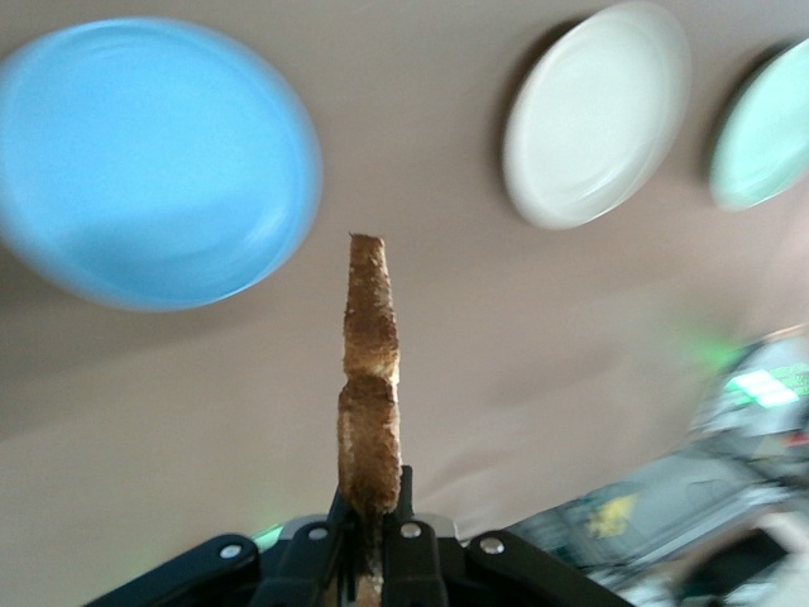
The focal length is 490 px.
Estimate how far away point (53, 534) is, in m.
0.479
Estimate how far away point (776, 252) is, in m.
0.777
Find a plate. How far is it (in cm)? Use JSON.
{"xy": [602, 101], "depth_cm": 46.8}
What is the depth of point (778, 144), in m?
0.626
